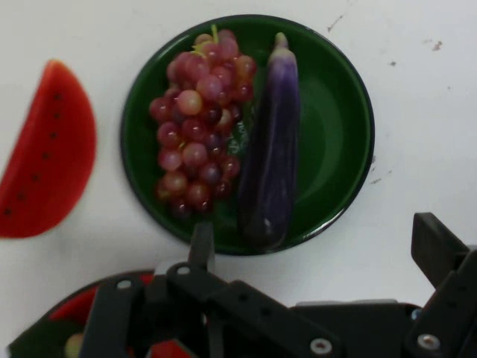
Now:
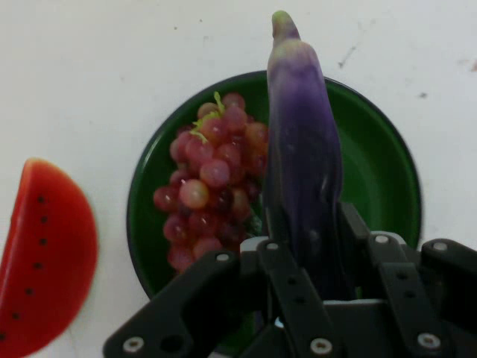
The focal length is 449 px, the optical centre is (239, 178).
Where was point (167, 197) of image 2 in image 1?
[162, 106]
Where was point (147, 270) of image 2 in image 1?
[133, 169]
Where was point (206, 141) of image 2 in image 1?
[205, 60]
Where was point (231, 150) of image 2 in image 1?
[224, 71]
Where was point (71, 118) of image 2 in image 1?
[70, 31]
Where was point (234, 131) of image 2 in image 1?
[226, 59]
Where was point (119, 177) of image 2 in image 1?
[111, 91]
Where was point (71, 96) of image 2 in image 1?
[73, 11]
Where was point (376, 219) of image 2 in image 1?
[336, 155]
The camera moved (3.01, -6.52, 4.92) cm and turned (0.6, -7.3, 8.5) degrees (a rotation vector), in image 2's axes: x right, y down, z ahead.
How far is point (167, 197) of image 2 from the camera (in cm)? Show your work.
In image 1: (162, 106)
Lens distortion: small
Without the rotation = (162, 106) rotated by (-0.6, 7.3, -8.5) degrees = (211, 120)
Disparity in y = 120 - 197 = -77 px
Pixels from centre = 120 - 178 = -58 px
Depth = (focal length * move down - pixels from centre * move ahead) / disparity = (449 * (-6.52) - (-58) * 4.92) / (-77) = (-2927.48 - (-285.36)) / (-77) = -2642.12 / (-77) = 34.3 cm
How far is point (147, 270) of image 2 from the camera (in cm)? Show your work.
In image 1: (133, 169)
Lens distortion: small
Without the rotation = (133, 169) rotated by (-0.6, 7.3, -8.5) degrees = (192, 185)
Disparity in y = 185 - 270 = -85 px
Pixels from centre = 185 - 178 = 7 px
Depth = (focal length * move down - pixels from centre * move ahead) / disparity = (449 * (-6.52) - 7 * 4.92) / (-85) = (-2927.48 - 34.44) / (-85) = -2961.92 / (-85) = 34.8 cm
